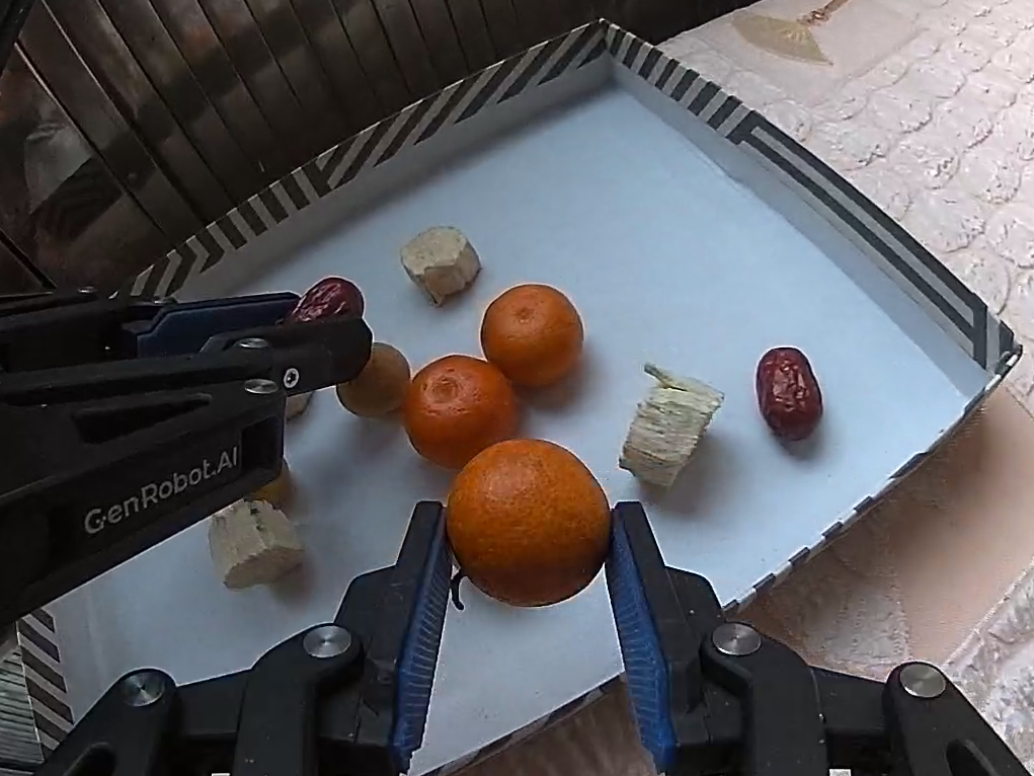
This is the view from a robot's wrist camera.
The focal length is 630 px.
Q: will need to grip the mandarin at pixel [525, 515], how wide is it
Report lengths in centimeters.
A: About 3.0 centimeters.
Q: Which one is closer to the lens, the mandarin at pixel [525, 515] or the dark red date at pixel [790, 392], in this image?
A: The mandarin.
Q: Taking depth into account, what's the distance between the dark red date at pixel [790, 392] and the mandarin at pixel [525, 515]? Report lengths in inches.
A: About 3.9 inches.
